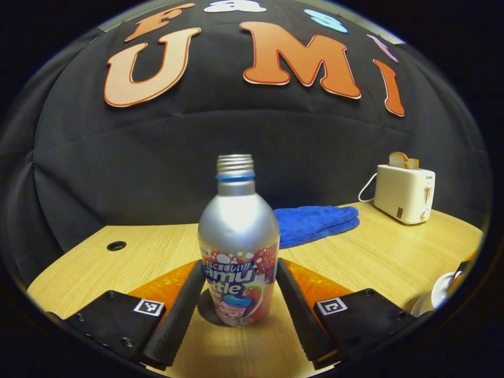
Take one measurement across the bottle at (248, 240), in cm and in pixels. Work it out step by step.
Physical size ≈ 5.2 cm
Edges: (198, 240), (279, 240)
Size in pixels = 279 − 198 = 81 px
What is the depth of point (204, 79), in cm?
29.6
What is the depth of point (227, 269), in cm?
9.5
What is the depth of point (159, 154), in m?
0.355
